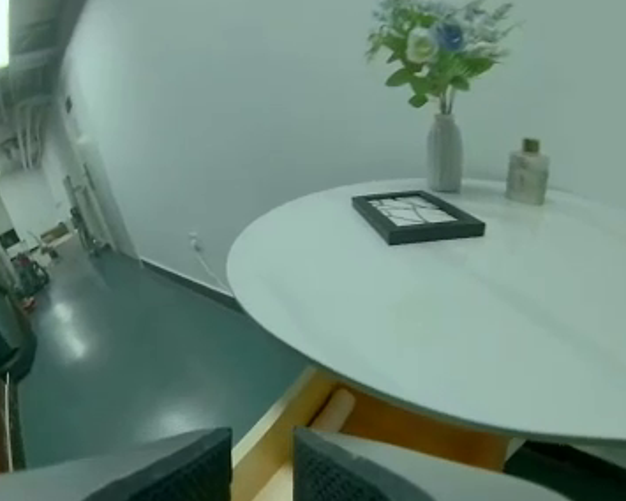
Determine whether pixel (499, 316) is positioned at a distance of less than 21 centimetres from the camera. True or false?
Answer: true
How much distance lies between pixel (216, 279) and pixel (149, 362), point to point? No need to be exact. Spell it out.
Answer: fifty-nine centimetres
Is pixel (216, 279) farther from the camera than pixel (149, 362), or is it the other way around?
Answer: pixel (216, 279)
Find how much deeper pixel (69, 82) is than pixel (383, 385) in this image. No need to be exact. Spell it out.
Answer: one hundred fifty-five centimetres
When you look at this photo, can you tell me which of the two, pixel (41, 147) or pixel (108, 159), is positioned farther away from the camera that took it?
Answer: pixel (41, 147)
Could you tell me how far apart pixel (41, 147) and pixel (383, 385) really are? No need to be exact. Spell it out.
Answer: five hundred fifty-eight centimetres
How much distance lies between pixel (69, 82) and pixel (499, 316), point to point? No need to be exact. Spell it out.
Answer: three hundred eighteen centimetres
